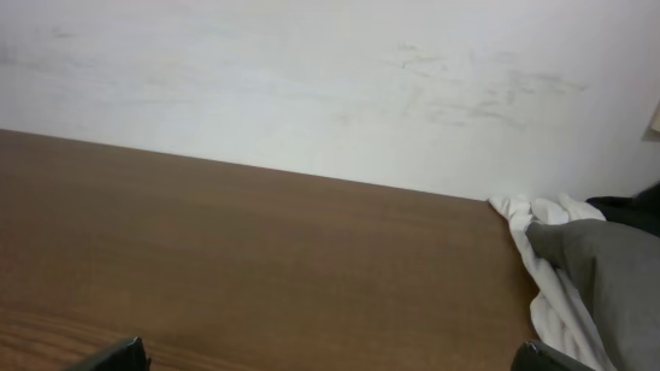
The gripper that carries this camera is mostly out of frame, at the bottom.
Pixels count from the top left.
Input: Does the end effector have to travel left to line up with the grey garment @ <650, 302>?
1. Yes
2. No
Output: 2
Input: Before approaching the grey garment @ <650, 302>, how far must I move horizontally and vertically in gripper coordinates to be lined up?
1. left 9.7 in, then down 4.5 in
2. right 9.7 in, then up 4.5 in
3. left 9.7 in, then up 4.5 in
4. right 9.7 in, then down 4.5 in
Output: 4
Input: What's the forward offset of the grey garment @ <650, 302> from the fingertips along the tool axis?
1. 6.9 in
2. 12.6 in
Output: 1
